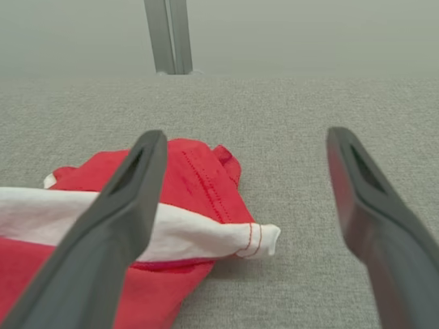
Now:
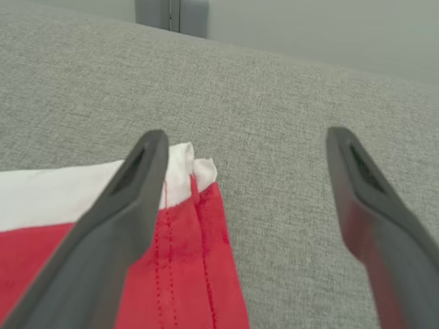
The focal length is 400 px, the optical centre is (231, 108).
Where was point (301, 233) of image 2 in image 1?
[277, 115]
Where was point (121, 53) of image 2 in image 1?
[169, 77]
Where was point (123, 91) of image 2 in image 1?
[176, 88]
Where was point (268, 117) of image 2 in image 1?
[253, 86]
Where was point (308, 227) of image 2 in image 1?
[280, 113]
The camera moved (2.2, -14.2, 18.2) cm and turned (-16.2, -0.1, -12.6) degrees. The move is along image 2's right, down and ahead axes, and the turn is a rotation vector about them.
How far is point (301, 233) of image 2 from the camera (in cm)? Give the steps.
Match in image 1: (277, 115)
Lens distortion: small
Without the rotation = (277, 115) rotated by (16.2, 0.1, 12.6) degrees = (289, 11)
Shift in y = 11 - 233 = -222 px
Pixels from centre = 11 - 108 = -97 px
Depth = (focal length · move down - pixels from centre · move ahead) / shift = (400 · (-14.2) - (-97) · 18.2) / (-222) = (-5680 - (-1765.4)) / (-222) = -3914.6 / (-222) = 17.6 cm
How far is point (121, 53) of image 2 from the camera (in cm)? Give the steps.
Match in image 1: (169, 77)
Lens distortion: small
Without the rotation = (169, 77) rotated by (16.2, 0.1, 12.6) degrees = (187, -56)
Shift in y = -56 - 53 = -109 px
Pixels from centre = -56 - 108 = -164 px
Depth = (focal length · move down - pixels from centre · move ahead) / shift = (400 · (-14.2) - (-164) · 18.2) / (-109) = (-5680 - (-2984.8)) / (-109) = -2695.2 / (-109) = 24.7 cm
